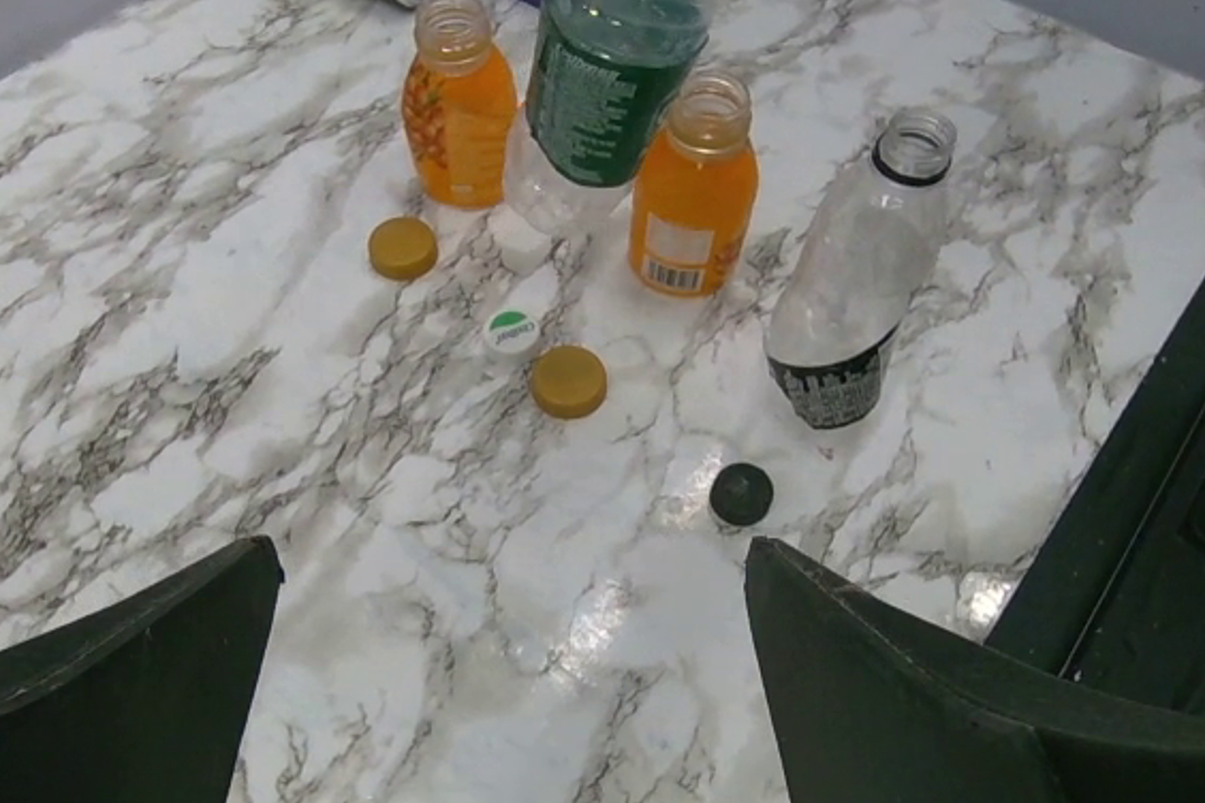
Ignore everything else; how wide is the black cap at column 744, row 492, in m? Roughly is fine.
0.03 m

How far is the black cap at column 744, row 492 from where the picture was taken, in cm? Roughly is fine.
41 cm

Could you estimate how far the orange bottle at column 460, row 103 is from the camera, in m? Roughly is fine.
0.45 m

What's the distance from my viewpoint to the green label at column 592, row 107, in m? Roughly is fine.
0.31 m

